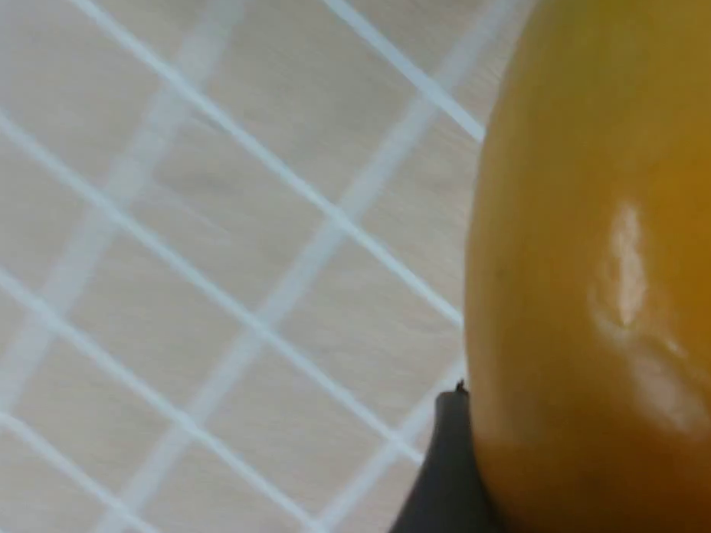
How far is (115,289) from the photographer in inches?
7.81

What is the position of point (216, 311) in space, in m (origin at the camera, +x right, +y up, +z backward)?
(-0.039, -0.013, -0.195)

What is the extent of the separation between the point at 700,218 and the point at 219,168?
0.447ft

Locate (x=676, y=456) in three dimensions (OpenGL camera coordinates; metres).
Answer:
(0.032, -0.019, -0.069)

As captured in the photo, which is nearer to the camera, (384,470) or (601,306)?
(601,306)

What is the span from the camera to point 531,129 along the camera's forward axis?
7.7cm

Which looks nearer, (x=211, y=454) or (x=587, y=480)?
(x=587, y=480)

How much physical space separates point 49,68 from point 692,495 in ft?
0.567

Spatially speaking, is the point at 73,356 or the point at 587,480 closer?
the point at 587,480

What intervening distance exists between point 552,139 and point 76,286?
0.529ft

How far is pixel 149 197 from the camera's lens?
18.8cm

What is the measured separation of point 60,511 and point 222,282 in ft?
0.314

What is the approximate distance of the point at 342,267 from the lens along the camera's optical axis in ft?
0.607

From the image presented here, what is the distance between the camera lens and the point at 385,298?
7.30 inches

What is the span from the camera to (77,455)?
215 mm

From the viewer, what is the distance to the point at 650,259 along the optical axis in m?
0.067

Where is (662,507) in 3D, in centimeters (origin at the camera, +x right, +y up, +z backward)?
(3.2, -2.5, -7.1)

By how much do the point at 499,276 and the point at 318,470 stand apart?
0.459 ft

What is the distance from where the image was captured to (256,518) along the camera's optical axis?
212 mm

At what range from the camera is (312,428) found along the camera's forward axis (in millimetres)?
201

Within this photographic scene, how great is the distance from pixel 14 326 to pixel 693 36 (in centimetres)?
19.7
